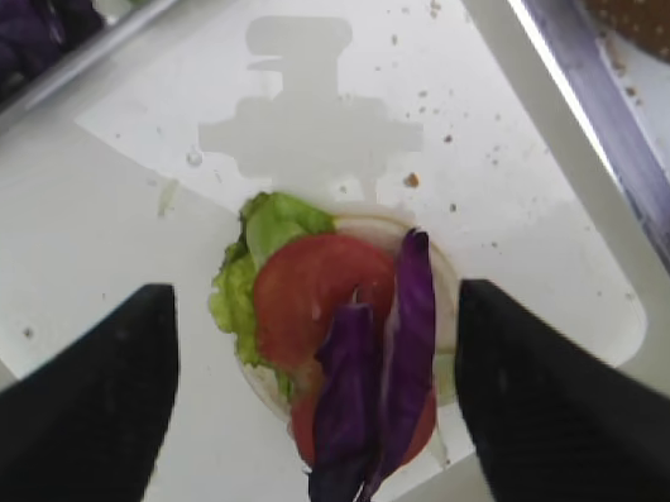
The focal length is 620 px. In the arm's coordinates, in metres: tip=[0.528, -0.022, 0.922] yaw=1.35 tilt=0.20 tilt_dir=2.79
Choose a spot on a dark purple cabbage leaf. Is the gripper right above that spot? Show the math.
Dark purple cabbage leaf: pixel (350, 354)
Spot straight below the gripper: (305, 202)
Gap right in the image ≈ 0.014 m
Gap up in the image ≈ -0.046 m
Image right, in the arm's axes = (cos(yaw), sin(yaw)) = (cos(1.35), sin(1.35)) = (0.219, 0.976)
Image up, in the arm's axes = (-sin(yaw), cos(yaw)) = (-0.976, 0.219)
Move = gap right × image right + gap up × image up = 0.014 × (0.219, 0.976) + (-0.046) × (-0.976, 0.219) = (0.048, 0.004) m
Goal = tip + move = (0.528, -0.022) + (0.048, 0.004) = (0.576, -0.018) m
Length of the move = √(0.048² + 0.004²) = 0.048 m
Lined up (within 0.02 m)? 0.048 ≥ 0.02, so no
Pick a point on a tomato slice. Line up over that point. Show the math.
Tomato slice: pixel (314, 276)
Spot straight below the gripper: (305, 202)
Gap right in the image ≈ 0.002 m
Gap up in the image ≈ -0.022 m
Image right, in the arm's axes = (cos(yaw), sin(yaw)) = (cos(1.35), sin(1.35)) = (0.219, 0.976)
Image up, in the arm's axes = (-sin(yaw), cos(yaw)) = (-0.976, 0.219)
Move = gap right × image right + gap up × image up = 0.002 × (0.219, 0.976) + (-0.022) × (-0.976, 0.219) = (0.022, -0.003) m
Goal = tip + move = (0.528, -0.022) + (0.022, -0.003) = (0.550, -0.025) m
Length of the move = √(0.022² + (-0.003)²) = 0.022 m
Lined up to begin with (within 0.02 m)? 0.022 ≥ 0.02, so no
